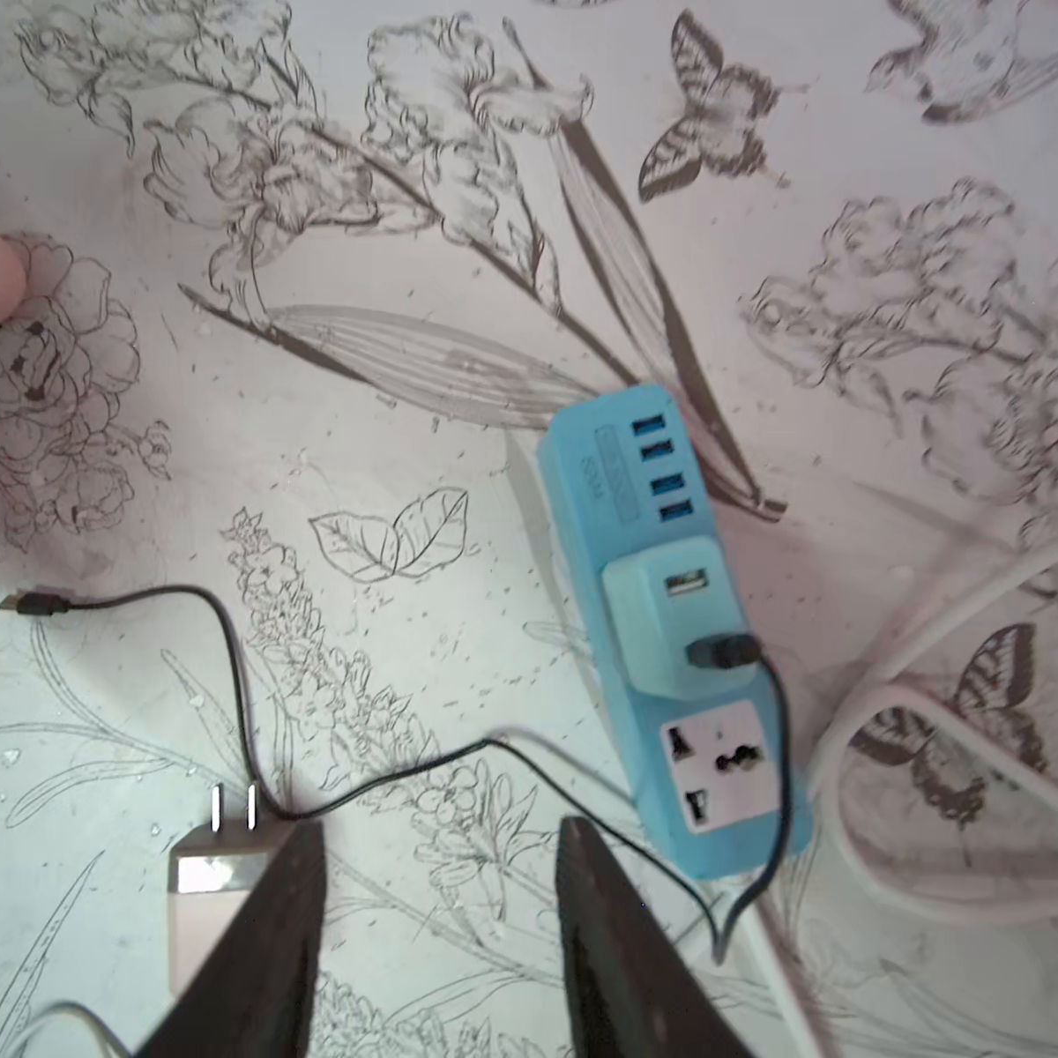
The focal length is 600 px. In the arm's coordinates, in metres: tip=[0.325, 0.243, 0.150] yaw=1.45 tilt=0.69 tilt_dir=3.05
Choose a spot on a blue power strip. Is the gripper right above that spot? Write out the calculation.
Blue power strip: pixel (572, 477)
Spot straight below the gripper: (452, 744)
Error right in the image ≈ 0.043 m
Error up in the image ≈ 0.091 m
Image right, in the arm's axes = (cos(yaw), sin(yaw)) = (cos(1.45), sin(1.45)) = (0.121, 0.993)
Image up, in the arm's axes = (-sin(yaw), cos(yaw)) = (-0.993, 0.121)
Move = error right × image right + error up × image up = 0.043 × (0.121, 0.993) + 0.091 × (-0.993, 0.121) = (-0.085, 0.054) m
Goal = tip + move = (0.325, 0.243) + (-0.085, 0.054) = (0.240, 0.297) m
Length of the move = √((-0.085)² + 0.054²) = 0.101 m
Lined up (within 0.02 m)? 0.101 ≥ 0.02, so no
